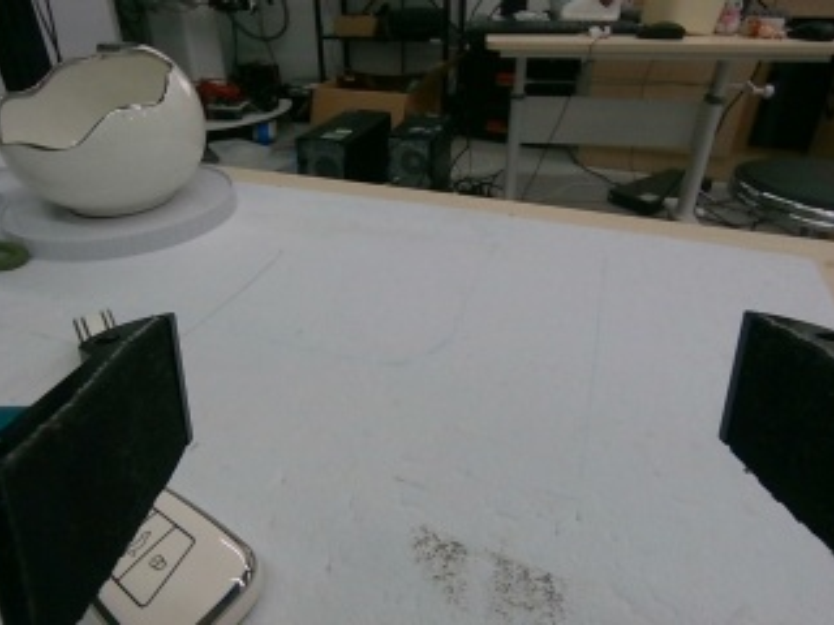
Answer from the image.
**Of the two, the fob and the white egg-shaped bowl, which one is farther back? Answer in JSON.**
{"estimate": "white egg-shaped bowl"}

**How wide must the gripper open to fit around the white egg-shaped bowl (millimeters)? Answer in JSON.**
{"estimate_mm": 127}

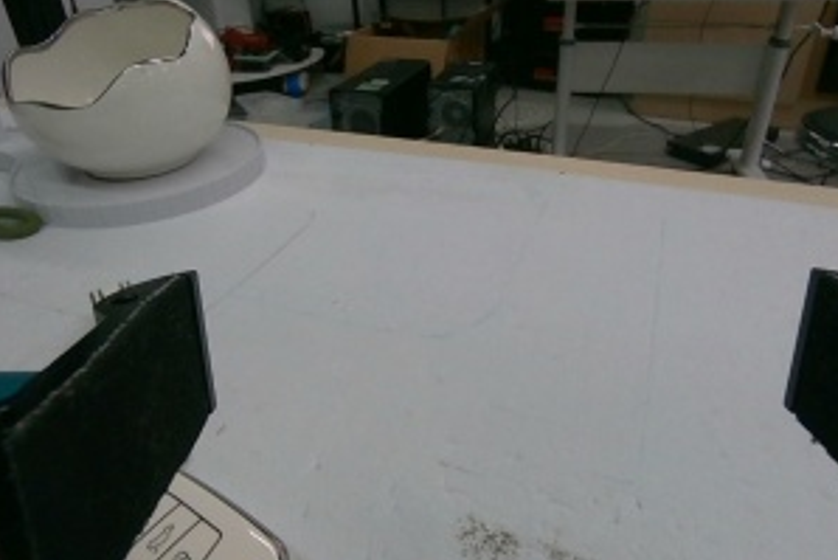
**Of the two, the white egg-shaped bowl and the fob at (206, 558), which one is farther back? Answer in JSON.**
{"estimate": "white egg-shaped bowl"}

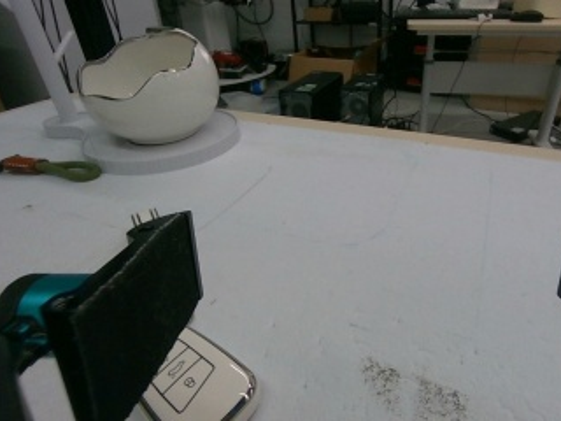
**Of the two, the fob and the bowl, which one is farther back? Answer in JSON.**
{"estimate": "bowl"}

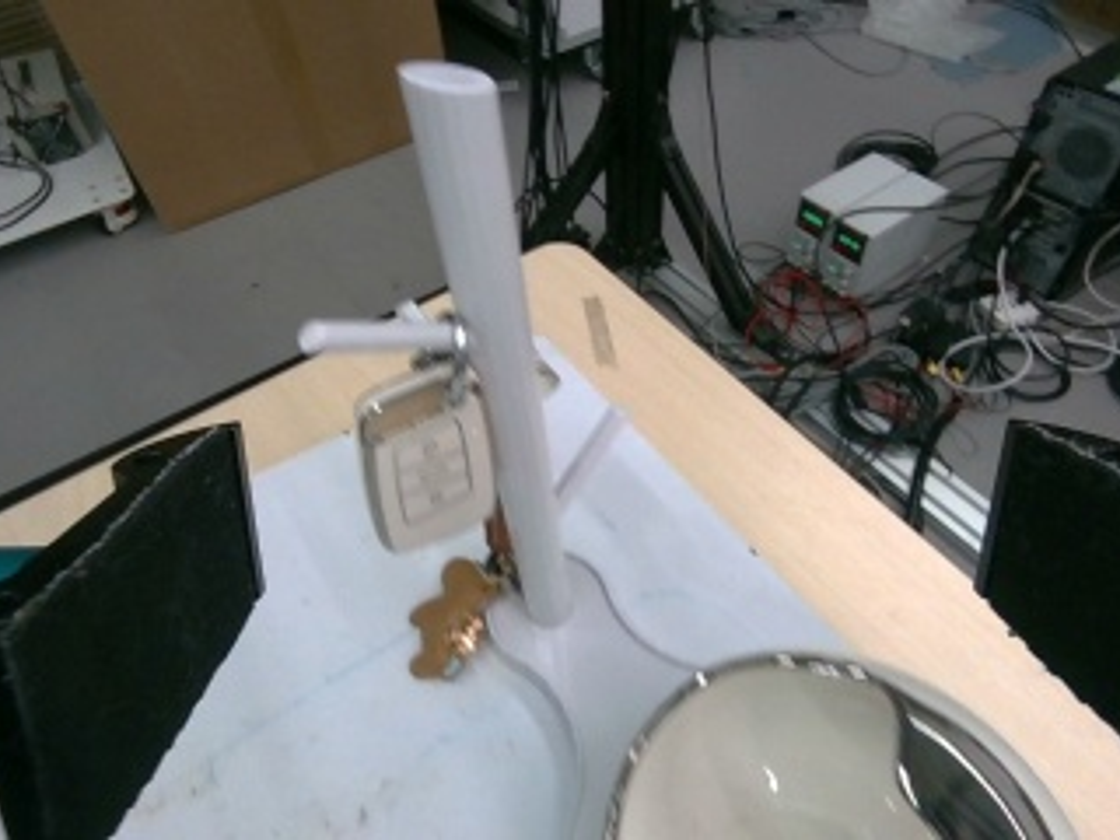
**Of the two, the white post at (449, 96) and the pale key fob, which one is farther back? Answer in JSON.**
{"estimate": "pale key fob"}

